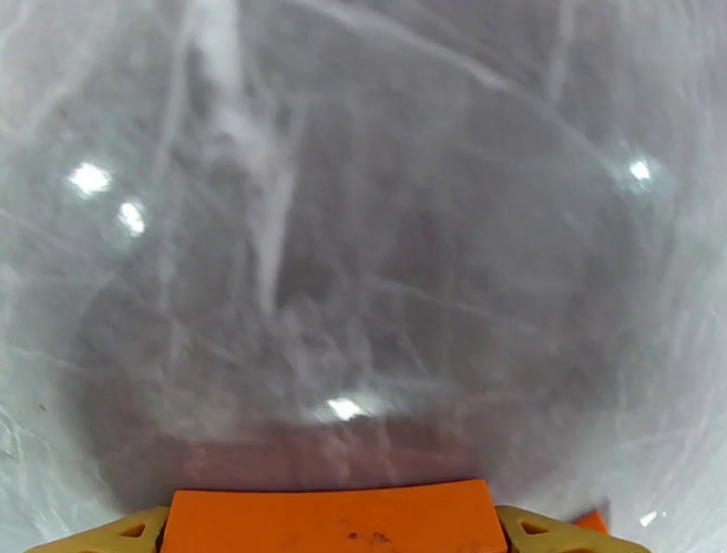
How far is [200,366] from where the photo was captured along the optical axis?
0.232ft

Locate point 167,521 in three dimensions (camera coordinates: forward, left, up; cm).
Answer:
(6.9, 3.5, -4.4)

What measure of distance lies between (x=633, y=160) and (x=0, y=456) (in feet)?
0.467

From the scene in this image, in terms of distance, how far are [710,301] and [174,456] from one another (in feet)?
0.381

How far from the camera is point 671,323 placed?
3.11 inches

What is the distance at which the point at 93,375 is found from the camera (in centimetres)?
6.9

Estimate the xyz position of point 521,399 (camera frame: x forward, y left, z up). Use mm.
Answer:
(81, -30, -22)

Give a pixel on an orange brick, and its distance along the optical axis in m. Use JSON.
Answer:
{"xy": [333, 530], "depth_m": 0.070}

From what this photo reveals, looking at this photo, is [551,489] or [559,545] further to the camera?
[551,489]

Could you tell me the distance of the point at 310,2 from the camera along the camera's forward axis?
0.052m

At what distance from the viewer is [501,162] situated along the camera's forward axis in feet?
0.207

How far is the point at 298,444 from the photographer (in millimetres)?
79

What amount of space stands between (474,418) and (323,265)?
0.135 feet

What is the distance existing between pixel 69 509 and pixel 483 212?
11.0 centimetres

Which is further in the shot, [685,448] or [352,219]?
[685,448]

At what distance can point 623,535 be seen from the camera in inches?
4.46

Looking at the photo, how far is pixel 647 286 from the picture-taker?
2.94 inches
